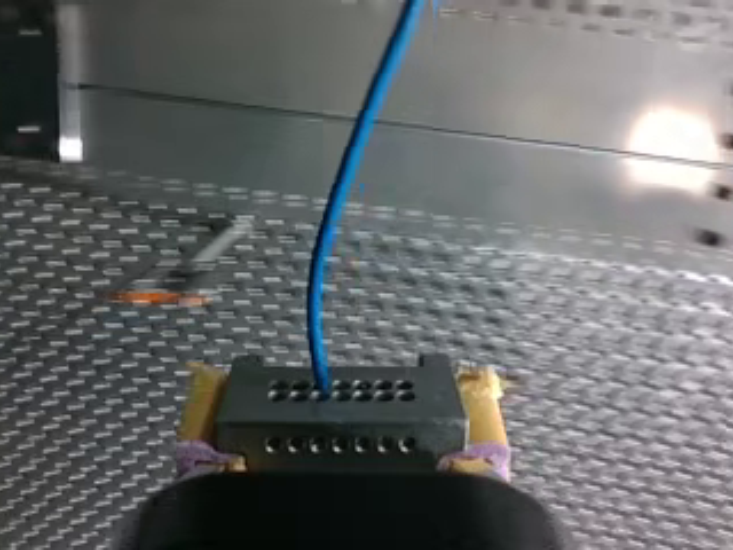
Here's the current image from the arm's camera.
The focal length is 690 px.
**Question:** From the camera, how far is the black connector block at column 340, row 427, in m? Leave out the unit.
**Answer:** 0.113

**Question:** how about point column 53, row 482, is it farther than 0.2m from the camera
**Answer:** yes

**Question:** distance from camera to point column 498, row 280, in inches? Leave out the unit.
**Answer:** 18.3

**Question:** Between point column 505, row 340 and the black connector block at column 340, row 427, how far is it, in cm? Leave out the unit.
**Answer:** 37.6

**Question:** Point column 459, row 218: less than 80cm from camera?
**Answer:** yes

